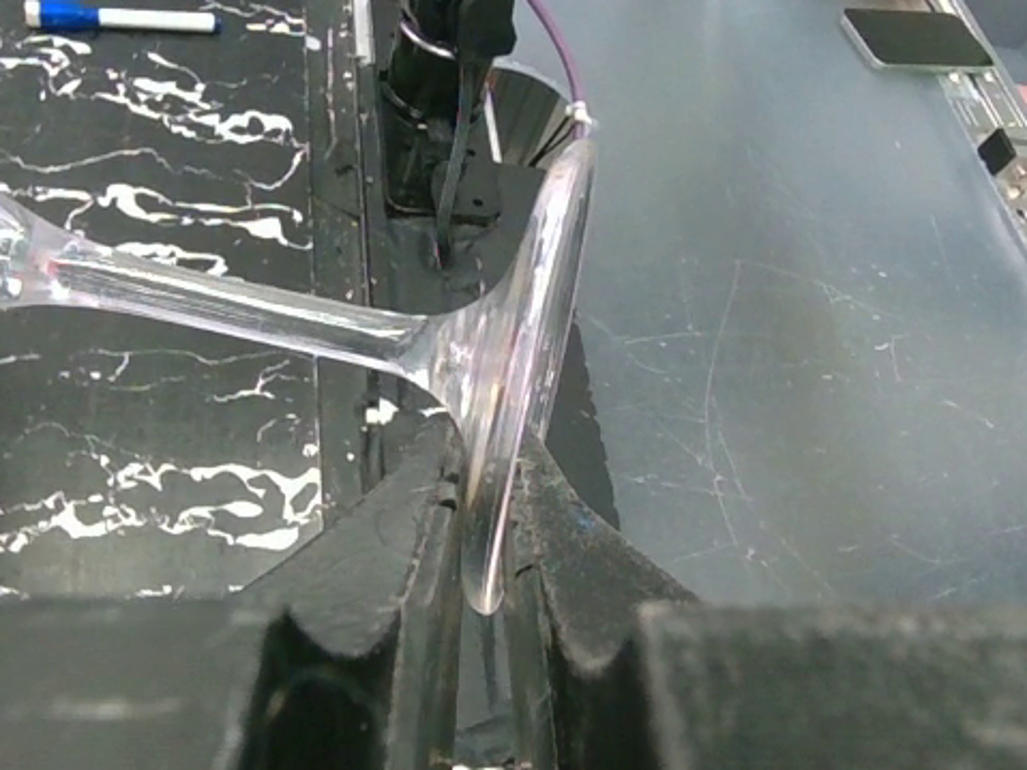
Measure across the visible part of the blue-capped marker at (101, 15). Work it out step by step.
Actual size ≈ 10.9 cm
Edge pixels: (24, 14), (215, 17)
Size in the image = √((215 − 24)² + (17 − 14)²) = 191 px
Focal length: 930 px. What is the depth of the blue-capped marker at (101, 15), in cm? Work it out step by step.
Depth = focal length × actual size / size in the image = 930 × 10.9 / 191 = 53.1 cm
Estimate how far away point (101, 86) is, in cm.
53.4
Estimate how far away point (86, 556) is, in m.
0.39
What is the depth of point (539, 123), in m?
0.62
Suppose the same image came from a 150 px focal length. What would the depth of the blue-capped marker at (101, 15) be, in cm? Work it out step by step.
Depth = focal length × actual size / size in the image = 150 × 10.9 / 191 = 8.6 cm
